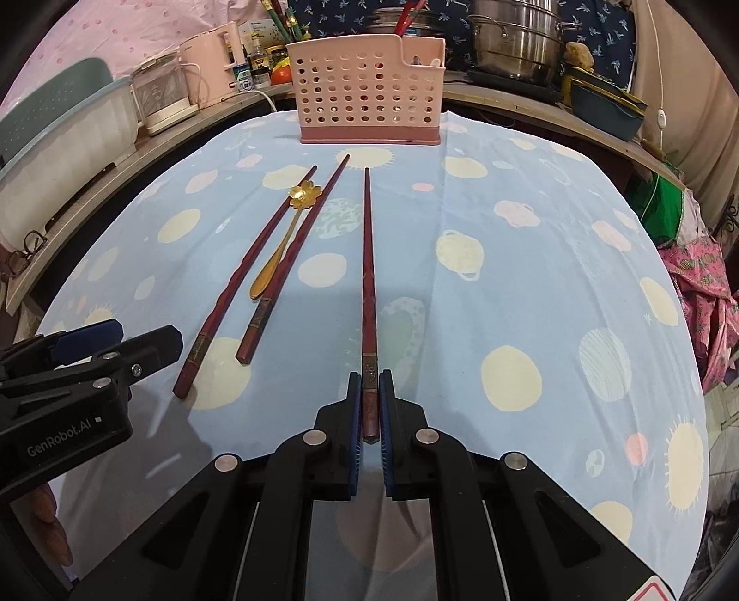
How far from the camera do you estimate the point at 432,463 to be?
0.214ft

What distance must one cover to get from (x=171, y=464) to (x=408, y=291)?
0.540 ft

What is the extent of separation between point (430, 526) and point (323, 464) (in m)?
0.07

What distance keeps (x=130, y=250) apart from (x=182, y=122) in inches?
19.67

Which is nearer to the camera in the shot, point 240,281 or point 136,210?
point 240,281

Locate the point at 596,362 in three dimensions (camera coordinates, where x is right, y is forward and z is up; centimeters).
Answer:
(13.2, 12.8, -3.0)

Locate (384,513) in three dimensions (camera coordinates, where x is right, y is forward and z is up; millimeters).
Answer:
(5, 96, -83)

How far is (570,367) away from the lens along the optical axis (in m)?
0.13

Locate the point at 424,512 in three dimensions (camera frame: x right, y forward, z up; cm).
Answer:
(2.2, 9.5, -8.3)

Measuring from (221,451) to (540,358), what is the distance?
16.9 cm

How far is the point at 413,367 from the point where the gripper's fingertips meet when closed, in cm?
2.2

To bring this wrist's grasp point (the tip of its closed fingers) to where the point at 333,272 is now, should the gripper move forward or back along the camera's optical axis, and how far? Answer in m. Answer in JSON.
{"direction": "forward", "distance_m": 0.046}

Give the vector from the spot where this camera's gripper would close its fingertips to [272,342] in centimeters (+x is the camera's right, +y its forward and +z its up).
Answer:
(-5.5, 1.8, 1.9)

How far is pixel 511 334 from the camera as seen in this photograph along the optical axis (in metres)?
0.14

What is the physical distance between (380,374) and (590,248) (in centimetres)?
20.9

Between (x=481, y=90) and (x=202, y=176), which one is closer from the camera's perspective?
(x=202, y=176)

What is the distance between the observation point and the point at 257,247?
0.19 m

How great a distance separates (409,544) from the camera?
3.42 inches

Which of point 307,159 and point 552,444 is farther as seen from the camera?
point 307,159

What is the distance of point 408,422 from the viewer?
0.269ft

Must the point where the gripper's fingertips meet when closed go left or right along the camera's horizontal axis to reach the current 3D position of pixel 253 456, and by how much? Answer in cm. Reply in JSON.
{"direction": "left", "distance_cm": 5.5}

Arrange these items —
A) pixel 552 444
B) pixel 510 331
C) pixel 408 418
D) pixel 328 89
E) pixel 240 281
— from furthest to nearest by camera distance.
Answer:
pixel 328 89
pixel 240 281
pixel 510 331
pixel 552 444
pixel 408 418

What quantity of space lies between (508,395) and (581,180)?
33.0cm

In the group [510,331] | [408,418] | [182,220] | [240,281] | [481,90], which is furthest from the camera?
[481,90]

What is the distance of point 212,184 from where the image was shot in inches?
10.52

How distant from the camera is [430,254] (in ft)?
0.59

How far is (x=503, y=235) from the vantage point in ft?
0.63
